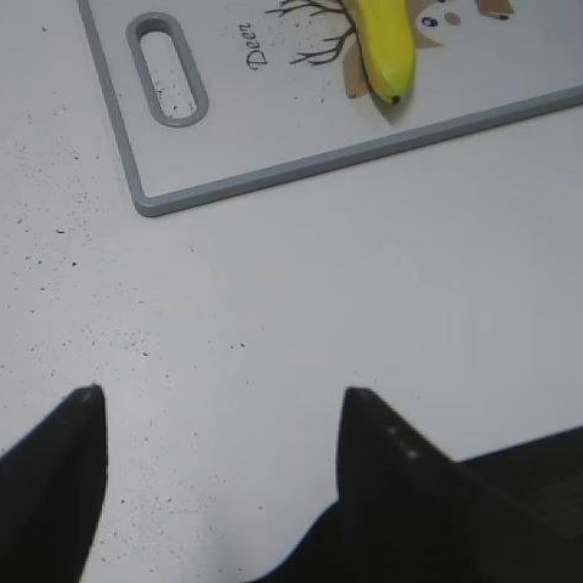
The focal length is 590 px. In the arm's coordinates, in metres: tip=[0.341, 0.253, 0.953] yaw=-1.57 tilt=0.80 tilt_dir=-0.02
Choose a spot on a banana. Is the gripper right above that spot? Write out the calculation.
Banana: at (381, 21)
Spot straight below the gripper: (205, 507)
Gap right in the picture ≈ 0.111 m
Gap up in the picture ≈ 0.296 m
Picture right, in the arm's axes = (cos(yaw), sin(yaw)) = (cos(-1.57), sin(-1.57)) = (0.001, -1.000)
Picture up, in the arm's axes = (-sin(yaw), cos(yaw)) = (1.000, 0.001)
Move = gap right × picture right + gap up × picture up = 0.111 × (0.001, -1.000) + 0.296 × (1.000, 0.001) = (0.296, -0.111) m
Target = tip + move = (0.341, 0.253) + (0.296, -0.111) = (0.637, 0.142) m
Length of the move = √(0.296² + (-0.111)²) = 0.316 m
Lined up (within 0.02 m)? 0.316 ≥ 0.02, so no
